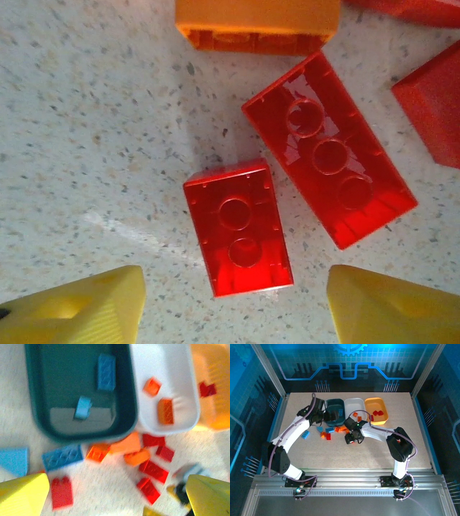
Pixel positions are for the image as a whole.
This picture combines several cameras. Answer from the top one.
how much to move the arm left or right and up or down so it lines up with the orange brick at pixel 257,25
Roughly is fine. Spell it out. one centimetre right, then eight centimetres up
Looking down the gripper's axis, how far ahead of the tips is the longer red brick at pixel 329,149? Roughly is fine. Spell it out. two centimetres
Relative to the claw's center line in the wrist camera, how far up or down is the longer red brick at pixel 329,149? Roughly is fine. Spell it out. four centimetres up
How far would my fingertips travel in a straight line to get to the small red lego at pixel 238,228? Roughly is fine. Spell it out. two centimetres
Could you work out how far sideways the hand has to go to line up with the longer red brick at pixel 329,149? Roughly is fine. Spell it out. three centimetres right
